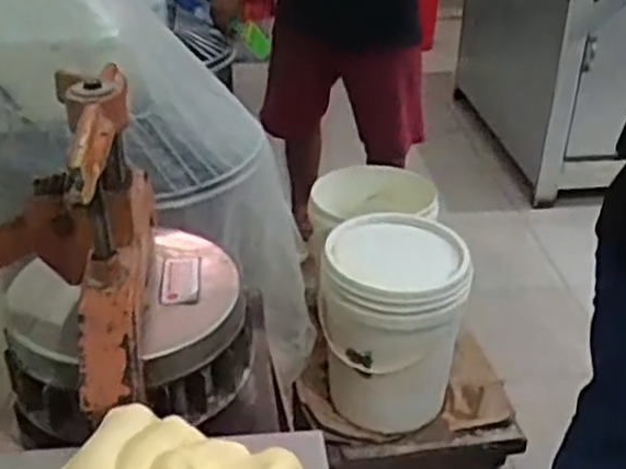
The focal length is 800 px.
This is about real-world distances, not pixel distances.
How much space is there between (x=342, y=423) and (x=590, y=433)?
510mm

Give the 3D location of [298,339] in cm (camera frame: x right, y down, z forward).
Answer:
(-3.0, 21.8, 167.0)

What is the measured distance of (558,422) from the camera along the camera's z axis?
2121mm

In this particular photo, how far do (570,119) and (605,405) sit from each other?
1.43 m

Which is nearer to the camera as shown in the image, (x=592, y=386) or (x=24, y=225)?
(x=24, y=225)

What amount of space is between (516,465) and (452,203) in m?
0.96

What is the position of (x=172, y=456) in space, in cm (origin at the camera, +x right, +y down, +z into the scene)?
(-12.2, 19.3, 69.3)

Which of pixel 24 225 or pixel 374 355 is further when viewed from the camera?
pixel 374 355

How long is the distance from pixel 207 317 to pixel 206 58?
1.25 metres

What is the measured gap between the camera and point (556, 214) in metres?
2.73

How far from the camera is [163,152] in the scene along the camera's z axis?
139.6 centimetres

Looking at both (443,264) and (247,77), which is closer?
(443,264)

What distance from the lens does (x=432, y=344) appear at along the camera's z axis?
1.59m

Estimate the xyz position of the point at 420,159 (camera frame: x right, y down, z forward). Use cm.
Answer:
(31.7, -22.2, 237.6)

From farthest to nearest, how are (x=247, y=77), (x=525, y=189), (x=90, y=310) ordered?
1. (x=525, y=189)
2. (x=247, y=77)
3. (x=90, y=310)

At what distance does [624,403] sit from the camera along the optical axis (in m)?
1.49

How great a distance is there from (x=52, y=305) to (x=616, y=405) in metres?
1.05

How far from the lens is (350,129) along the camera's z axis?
2.26 metres

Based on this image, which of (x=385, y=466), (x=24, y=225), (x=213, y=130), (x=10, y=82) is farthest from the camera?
(x=385, y=466)

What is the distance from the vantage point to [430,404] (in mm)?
1774

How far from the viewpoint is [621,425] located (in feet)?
4.98

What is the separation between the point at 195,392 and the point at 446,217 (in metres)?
1.77

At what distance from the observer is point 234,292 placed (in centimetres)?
100.3
